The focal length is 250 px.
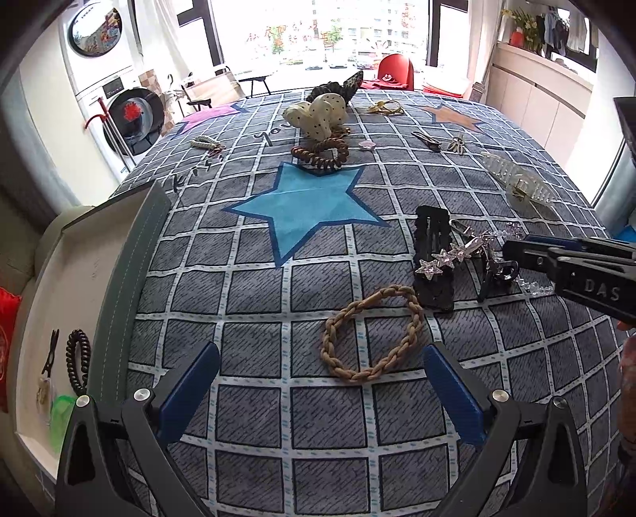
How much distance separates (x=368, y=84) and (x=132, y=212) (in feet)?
5.300

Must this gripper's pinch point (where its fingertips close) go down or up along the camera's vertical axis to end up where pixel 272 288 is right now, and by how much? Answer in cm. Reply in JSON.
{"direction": "up", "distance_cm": 2.5}

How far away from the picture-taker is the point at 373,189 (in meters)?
0.202

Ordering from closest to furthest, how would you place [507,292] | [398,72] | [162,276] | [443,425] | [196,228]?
[443,425]
[507,292]
[162,276]
[196,228]
[398,72]

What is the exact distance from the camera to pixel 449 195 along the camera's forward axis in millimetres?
196

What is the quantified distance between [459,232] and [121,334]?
0.863 ft

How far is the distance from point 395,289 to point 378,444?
0.086 m

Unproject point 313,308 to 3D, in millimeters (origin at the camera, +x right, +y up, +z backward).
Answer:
(-5, -21, -144)

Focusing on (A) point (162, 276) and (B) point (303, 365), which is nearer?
(B) point (303, 365)

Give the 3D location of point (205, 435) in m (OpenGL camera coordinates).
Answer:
(-0.064, -0.091, -0.103)

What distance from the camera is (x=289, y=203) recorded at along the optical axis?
20.0cm

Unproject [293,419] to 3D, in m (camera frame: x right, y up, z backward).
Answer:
(-0.014, -0.075, -0.109)

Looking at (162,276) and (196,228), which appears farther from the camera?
(196,228)

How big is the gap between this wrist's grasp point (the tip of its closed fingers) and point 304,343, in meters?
0.010

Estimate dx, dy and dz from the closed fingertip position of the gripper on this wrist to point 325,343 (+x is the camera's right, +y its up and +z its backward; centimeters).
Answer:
(0.3, -0.3, 0.3)

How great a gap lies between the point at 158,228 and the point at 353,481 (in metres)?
0.247

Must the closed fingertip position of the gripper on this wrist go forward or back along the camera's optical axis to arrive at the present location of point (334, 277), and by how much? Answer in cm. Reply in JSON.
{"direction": "forward", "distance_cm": 2.4}

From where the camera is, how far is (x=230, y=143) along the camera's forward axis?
29.0cm

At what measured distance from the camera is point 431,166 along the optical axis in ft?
0.722

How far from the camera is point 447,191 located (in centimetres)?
19.9

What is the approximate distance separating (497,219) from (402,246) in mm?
107

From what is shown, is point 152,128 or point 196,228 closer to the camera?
point 196,228

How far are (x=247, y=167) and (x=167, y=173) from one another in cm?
12.8

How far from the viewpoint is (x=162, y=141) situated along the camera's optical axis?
0.364 m

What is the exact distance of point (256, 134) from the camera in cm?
29.5

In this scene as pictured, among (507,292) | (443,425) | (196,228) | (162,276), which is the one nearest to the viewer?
(443,425)

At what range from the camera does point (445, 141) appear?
259 millimetres
